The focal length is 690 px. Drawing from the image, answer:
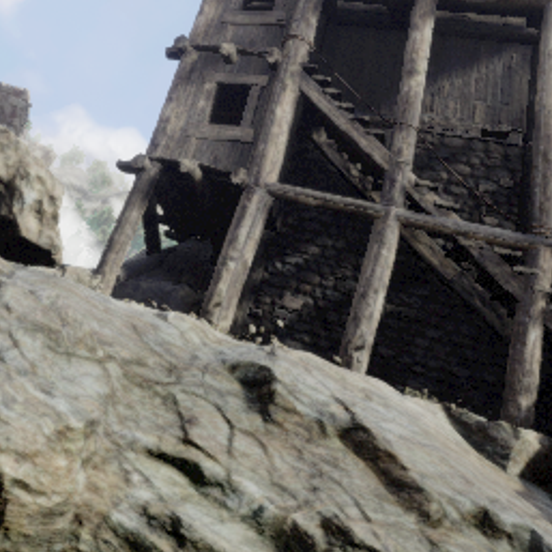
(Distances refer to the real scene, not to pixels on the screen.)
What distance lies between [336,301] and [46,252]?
22.3 feet

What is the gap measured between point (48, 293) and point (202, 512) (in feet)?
8.75

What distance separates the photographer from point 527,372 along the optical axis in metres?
11.7

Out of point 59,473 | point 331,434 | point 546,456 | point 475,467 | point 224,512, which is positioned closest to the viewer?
point 59,473

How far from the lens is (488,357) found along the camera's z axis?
14.0 metres

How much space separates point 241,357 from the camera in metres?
8.41

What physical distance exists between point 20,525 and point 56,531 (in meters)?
0.37

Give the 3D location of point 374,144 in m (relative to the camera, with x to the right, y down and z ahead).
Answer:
(1.72, -2.46, 13.04)

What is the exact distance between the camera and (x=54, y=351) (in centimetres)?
674

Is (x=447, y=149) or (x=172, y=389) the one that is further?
(x=447, y=149)

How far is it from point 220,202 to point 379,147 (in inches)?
146

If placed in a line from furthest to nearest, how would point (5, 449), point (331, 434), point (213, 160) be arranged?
point (213, 160) → point (331, 434) → point (5, 449)

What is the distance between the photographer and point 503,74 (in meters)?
15.6

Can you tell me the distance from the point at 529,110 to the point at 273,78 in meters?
5.36

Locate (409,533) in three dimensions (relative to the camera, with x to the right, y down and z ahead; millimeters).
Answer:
(1070, 2201, 6962)

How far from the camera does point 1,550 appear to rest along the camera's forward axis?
550 centimetres

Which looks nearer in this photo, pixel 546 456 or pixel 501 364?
pixel 546 456

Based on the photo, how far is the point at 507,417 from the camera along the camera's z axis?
11.6 m

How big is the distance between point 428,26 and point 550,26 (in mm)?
2052

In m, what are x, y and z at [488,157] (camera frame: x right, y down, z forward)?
(4.19, -2.54, 15.15)

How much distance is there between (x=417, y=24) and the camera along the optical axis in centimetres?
1360

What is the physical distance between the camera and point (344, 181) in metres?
15.3

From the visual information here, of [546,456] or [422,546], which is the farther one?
[546,456]
